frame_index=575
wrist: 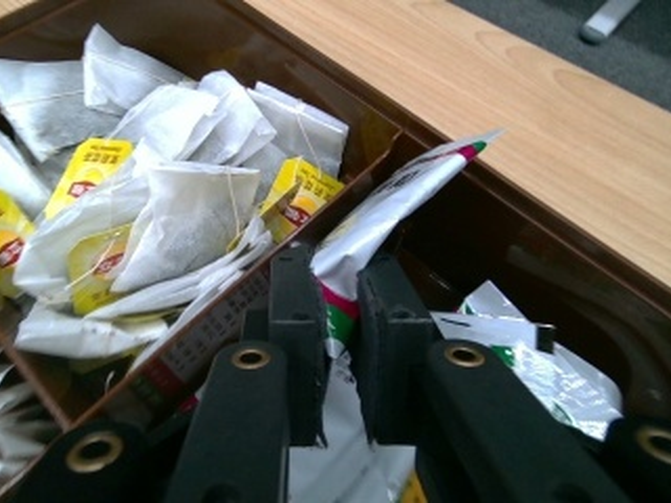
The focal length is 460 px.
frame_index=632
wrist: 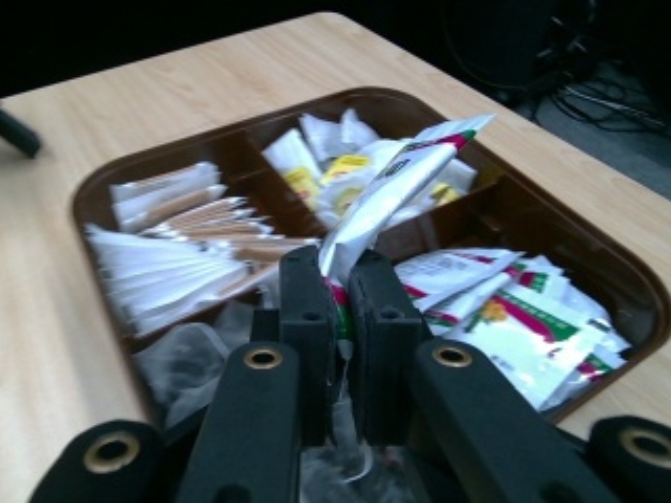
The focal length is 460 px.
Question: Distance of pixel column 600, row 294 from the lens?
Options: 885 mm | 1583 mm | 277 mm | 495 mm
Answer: 277 mm

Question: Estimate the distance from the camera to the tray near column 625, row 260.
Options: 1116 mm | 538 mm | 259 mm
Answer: 259 mm

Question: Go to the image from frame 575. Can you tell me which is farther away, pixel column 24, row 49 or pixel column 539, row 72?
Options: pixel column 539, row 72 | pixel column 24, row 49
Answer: pixel column 539, row 72

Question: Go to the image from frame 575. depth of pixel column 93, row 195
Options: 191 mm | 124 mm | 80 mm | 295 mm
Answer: 124 mm

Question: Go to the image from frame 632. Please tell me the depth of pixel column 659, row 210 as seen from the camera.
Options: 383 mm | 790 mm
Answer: 383 mm

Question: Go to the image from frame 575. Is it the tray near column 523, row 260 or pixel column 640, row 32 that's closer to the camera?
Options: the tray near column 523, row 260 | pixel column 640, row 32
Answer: the tray near column 523, row 260

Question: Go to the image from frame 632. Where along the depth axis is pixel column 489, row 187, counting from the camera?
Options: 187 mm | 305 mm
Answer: 305 mm

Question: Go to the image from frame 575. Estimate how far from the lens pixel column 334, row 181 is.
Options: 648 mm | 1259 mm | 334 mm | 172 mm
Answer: 172 mm

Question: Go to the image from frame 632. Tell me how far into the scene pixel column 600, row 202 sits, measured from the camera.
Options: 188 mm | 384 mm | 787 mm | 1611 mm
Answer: 384 mm

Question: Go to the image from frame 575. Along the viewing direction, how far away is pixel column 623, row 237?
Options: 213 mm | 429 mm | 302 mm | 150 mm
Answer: 213 mm

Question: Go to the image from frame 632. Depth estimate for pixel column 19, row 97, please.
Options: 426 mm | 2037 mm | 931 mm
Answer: 426 mm

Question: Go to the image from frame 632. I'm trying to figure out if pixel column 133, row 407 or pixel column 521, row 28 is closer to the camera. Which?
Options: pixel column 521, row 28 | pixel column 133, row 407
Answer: pixel column 133, row 407

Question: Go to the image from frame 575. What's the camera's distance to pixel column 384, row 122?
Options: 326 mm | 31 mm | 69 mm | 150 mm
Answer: 150 mm

